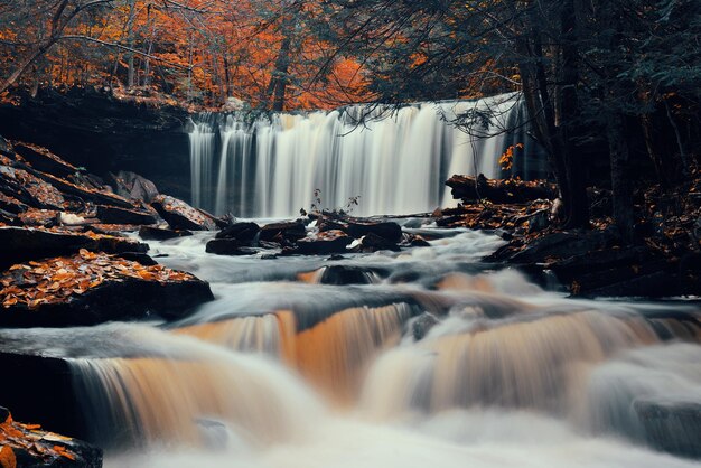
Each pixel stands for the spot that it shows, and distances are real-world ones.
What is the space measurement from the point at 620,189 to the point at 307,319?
5.24 metres

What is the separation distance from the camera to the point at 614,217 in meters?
9.05

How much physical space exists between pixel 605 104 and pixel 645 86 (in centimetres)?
154

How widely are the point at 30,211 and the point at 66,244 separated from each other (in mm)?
9822

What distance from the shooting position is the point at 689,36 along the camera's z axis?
17.5 ft

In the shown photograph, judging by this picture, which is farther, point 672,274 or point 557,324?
point 672,274

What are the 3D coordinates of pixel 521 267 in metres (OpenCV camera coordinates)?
(2.58, 0.50, 8.91)

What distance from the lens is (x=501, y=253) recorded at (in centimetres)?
1010

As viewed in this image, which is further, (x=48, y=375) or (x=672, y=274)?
(x=672, y=274)

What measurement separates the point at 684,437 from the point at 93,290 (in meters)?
5.61

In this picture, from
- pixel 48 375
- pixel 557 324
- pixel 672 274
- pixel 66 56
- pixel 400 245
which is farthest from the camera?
pixel 66 56

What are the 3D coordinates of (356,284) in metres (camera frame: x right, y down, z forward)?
(0.09, 0.76, 8.77)

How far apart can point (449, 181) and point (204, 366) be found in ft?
34.5

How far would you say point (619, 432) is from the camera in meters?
4.98

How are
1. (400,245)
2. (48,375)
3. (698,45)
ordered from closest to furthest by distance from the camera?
(48,375)
(698,45)
(400,245)

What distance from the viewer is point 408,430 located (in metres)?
5.28

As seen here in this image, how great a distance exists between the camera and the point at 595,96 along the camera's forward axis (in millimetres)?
8477

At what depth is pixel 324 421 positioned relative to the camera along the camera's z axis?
17.5ft

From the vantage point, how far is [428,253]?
1142cm

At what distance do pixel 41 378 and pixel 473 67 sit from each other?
622cm

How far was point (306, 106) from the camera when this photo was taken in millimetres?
31359

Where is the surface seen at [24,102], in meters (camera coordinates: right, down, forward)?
(-11.20, -4.52, 20.23)

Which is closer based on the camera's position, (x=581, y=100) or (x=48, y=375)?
(x=48, y=375)
